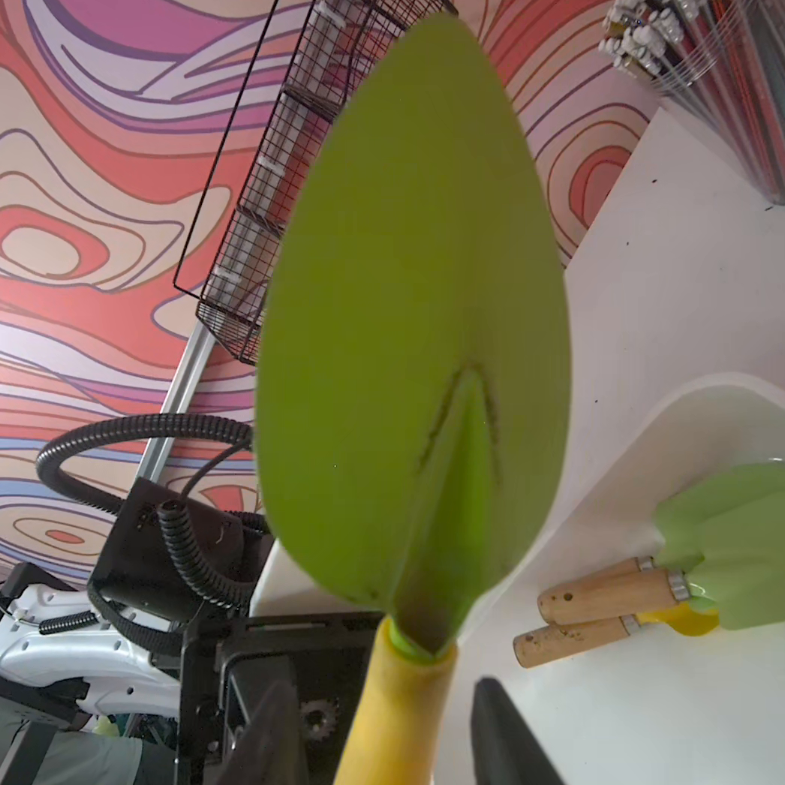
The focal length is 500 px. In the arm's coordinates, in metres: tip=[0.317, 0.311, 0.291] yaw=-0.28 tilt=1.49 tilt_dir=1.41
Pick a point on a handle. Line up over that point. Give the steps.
Handle: at (386, 749)
Going straight down, the gripper lands at: (383, 707)
Offset right in the image ≈ -0.005 m
Offset up in the image ≈ -0.005 m
Image right, in the arm's axes = (cos(yaw), sin(yaw)) = (cos(-0.28), sin(-0.28)) = (0.961, -0.276)
Image up, in the arm's axes = (-sin(yaw), cos(yaw)) = (0.276, 0.961)
Move = offset right × image right + offset up × image up = -0.005 × (0.961, -0.276) + (-0.005) × (0.276, 0.961) = (-0.006, -0.003) m
New position = tip + move = (0.317, 0.311) + (-0.006, -0.003) = (0.311, 0.308) m
Length of the move = √((-0.006)² + (-0.003)²) = 0.007 m
Lined up already (within 0.02 m)? 0.007 < 0.02, so yes
